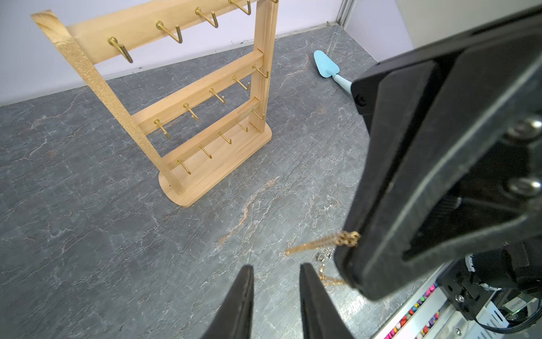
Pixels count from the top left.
Measured only along the gripper's pointing direction, how far away from the fingertips is the jewelry display stand at pixel <191, 96> in millimeters? No need to be exact. Tell me briefly.

Looks like 193 mm.

can u tell if the jewelry display stand at pixel <191, 96> is left or right of gripper
Tell me briefly.

The jewelry display stand at pixel <191, 96>? left.

How far is the jewelry display stand at pixel <191, 96> from the tool's pointing line, up or down, in the wrist camera image in millimeters? No need to be exact. Tell me briefly.

Jog 53 mm up.

